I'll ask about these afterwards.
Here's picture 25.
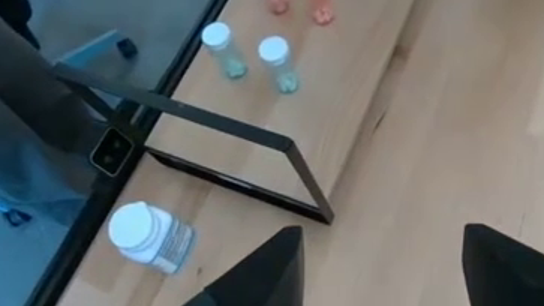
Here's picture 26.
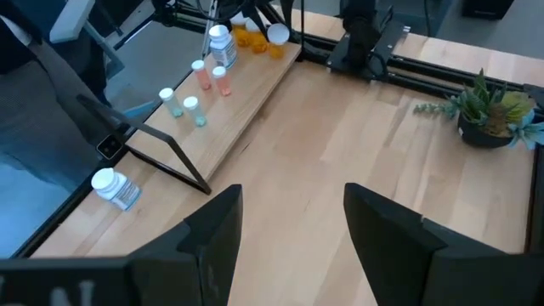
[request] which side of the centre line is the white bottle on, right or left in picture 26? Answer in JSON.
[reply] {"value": "left"}
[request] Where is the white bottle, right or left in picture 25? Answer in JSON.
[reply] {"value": "left"}
